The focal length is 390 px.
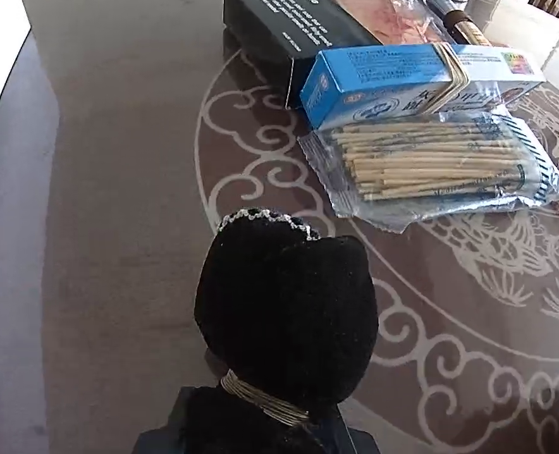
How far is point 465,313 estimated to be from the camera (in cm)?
14.8

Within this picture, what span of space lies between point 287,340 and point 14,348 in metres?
0.11

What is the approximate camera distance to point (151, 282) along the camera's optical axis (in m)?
0.14

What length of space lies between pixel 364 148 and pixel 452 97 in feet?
0.19

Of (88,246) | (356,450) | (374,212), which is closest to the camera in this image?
(356,450)

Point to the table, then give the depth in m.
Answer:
(110,217), 0.151 m

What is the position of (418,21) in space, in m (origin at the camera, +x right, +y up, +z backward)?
(0.107, 0.162, -0.257)

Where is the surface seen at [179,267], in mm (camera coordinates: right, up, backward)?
(-37, -15, -143)

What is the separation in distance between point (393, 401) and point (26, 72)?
276 millimetres

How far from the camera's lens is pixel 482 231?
0.17m

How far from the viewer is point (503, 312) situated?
0.15 m

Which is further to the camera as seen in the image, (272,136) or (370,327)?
(272,136)

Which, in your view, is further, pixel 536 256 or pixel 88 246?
pixel 536 256

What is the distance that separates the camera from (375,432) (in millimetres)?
119

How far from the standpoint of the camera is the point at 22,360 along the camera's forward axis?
11.5 cm

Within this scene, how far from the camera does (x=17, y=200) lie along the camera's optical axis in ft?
0.49

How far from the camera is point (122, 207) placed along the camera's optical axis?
154 mm

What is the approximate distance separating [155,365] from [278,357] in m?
0.05
